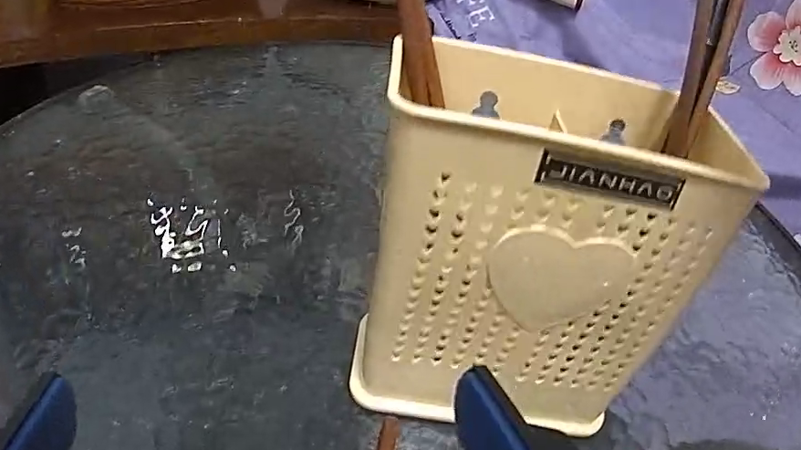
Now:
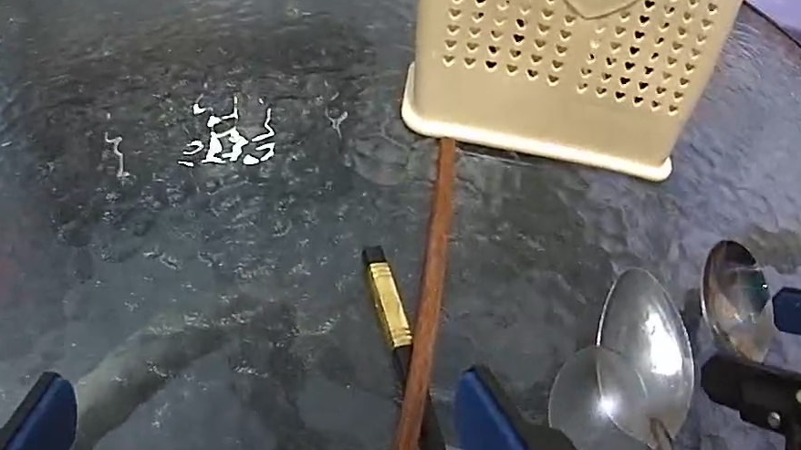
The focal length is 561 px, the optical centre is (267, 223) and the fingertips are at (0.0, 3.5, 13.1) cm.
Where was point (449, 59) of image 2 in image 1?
[397, 355]
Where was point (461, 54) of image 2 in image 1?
[408, 351]
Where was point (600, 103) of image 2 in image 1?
[538, 386]
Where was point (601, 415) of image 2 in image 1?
out of view
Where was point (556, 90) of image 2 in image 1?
[497, 377]
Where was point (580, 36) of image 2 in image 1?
[524, 342]
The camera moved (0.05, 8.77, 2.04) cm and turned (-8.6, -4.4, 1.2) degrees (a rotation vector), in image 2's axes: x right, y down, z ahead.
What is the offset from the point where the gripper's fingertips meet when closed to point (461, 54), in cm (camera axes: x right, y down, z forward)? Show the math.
Match in image 1: (408, 351)
Lens distortion: too large to triangulate
Depth ≈ 21.0 cm
Right of the camera ≈ 7.8 cm
Down from the camera ≈ -6.8 cm
Offset = (right, down, depth) − fingertips = (7.8, -6.8, 21.0) − (0.0, 3.5, 13.1) = (7.8, -10.3, 7.9) cm
If I closed now, would that point be between the fingertips? no
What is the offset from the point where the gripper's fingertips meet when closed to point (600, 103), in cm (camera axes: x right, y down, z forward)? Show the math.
Match in image 1: (538, 386)
Lens distortion: too large to triangulate
Depth ≈ 20.2 cm
Right of the camera ≈ 14.0 cm
Down from the camera ≈ -5.0 cm
Offset = (right, down, depth) − fingertips = (14.0, -5.0, 20.2) − (0.0, 3.5, 13.1) = (14.0, -8.5, 7.1) cm
If I closed now, would that point be between the fingertips? no
